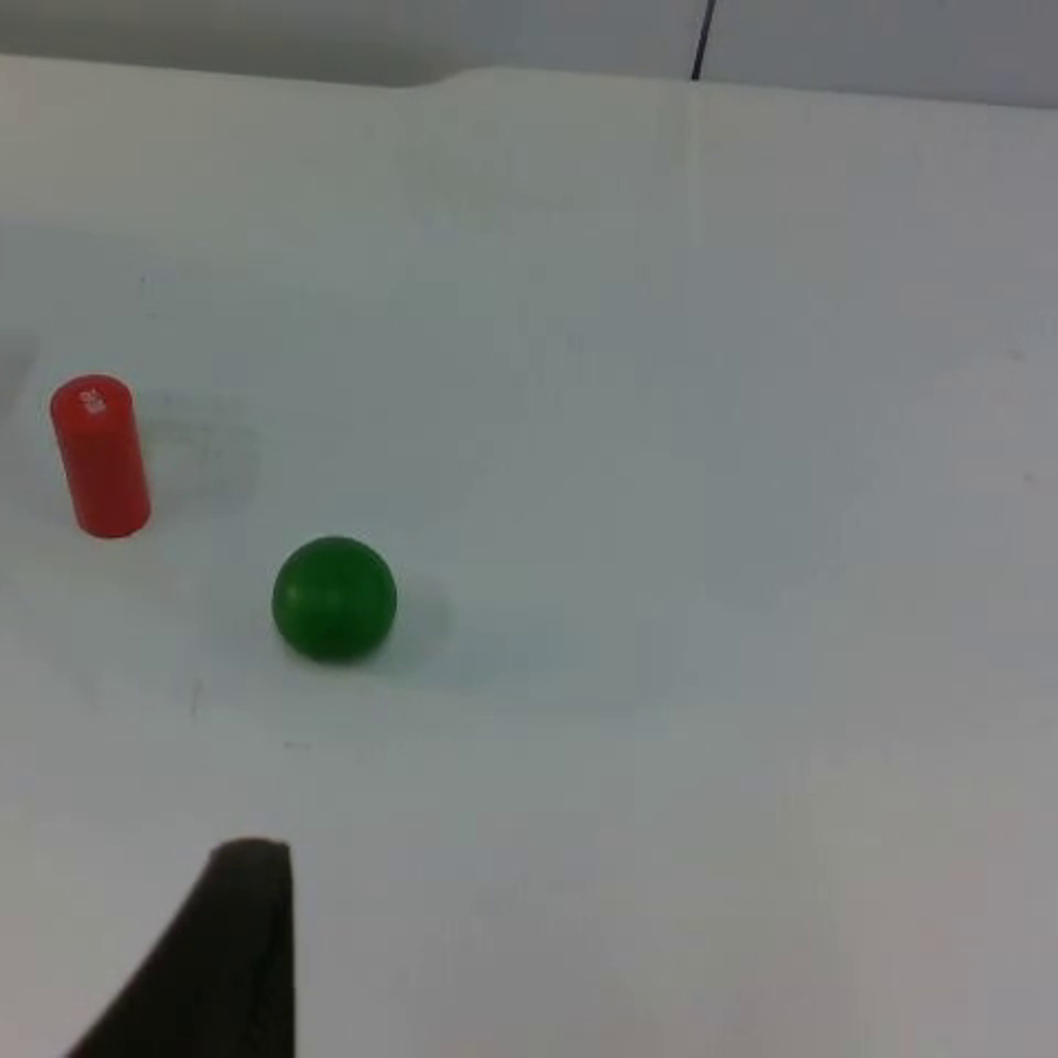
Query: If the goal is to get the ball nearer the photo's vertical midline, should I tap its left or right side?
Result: left
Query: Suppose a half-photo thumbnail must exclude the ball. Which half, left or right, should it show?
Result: right
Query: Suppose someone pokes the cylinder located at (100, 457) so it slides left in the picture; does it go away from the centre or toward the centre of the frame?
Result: away from the centre
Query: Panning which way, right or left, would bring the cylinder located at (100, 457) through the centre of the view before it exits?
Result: left
